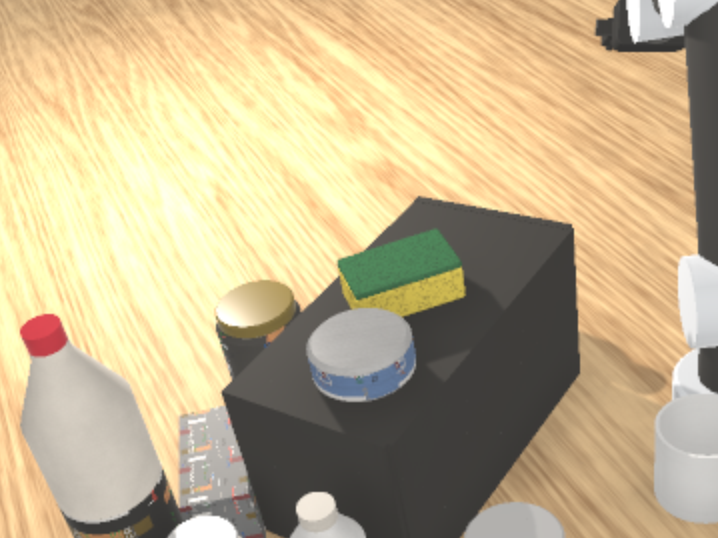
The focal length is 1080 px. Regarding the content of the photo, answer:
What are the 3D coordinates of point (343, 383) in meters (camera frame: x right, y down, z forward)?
(-0.013, 0.088, 0.833)

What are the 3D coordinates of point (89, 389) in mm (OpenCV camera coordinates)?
(-196, 87, 771)

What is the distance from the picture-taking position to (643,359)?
109.5cm

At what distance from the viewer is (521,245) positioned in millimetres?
989

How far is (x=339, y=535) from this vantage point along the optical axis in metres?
0.80

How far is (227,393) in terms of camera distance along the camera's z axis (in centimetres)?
88.4

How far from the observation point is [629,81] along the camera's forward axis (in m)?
1.59

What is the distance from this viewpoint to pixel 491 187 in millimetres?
1417

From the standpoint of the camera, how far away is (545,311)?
0.98 m

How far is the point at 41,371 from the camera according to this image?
762 millimetres

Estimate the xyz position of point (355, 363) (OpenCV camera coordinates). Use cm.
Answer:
(-0.3, 7.3, 83.3)

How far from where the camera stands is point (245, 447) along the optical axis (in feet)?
3.01
